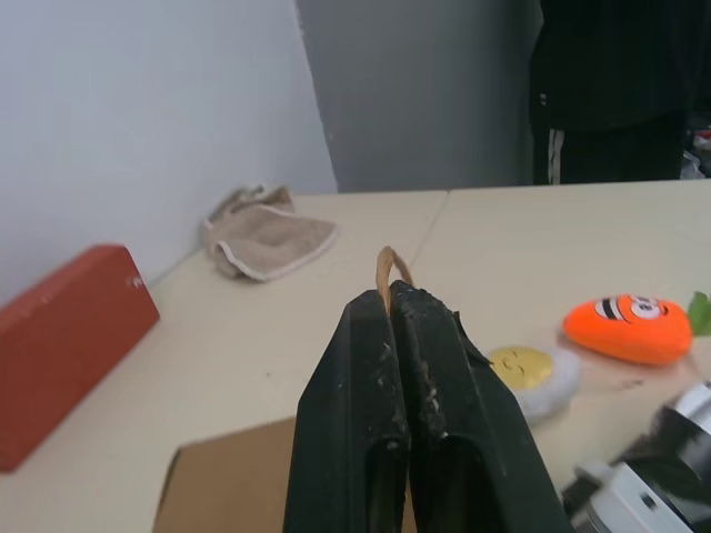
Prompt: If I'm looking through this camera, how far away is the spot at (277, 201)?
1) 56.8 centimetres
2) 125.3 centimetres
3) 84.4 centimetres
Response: 3) 84.4 centimetres

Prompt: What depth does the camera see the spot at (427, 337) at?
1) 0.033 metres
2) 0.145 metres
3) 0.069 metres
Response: 3) 0.069 metres

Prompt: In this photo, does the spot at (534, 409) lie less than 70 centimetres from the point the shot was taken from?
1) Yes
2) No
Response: 1) Yes

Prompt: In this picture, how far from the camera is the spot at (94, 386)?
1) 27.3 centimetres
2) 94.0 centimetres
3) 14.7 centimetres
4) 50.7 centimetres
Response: 4) 50.7 centimetres

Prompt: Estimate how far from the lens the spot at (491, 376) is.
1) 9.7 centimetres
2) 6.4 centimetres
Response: 2) 6.4 centimetres

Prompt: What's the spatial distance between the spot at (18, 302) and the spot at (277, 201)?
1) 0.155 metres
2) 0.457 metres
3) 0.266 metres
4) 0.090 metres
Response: 2) 0.457 metres

